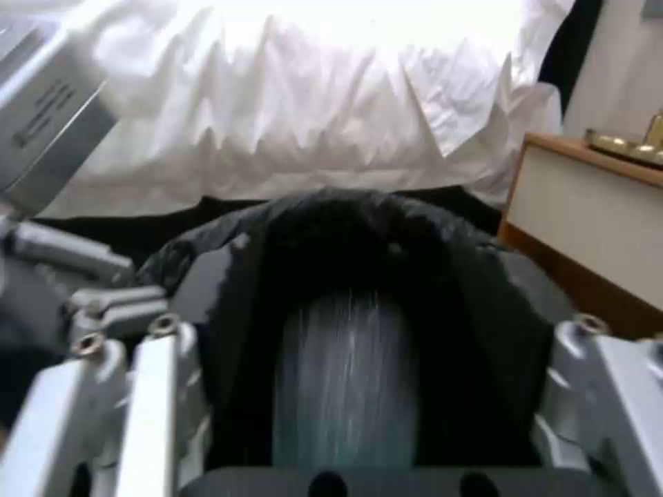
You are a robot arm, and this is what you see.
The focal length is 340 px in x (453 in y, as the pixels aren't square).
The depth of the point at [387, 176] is 66.0cm.
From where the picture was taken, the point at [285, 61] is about 51.9cm away.
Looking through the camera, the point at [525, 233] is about 78.5cm away.
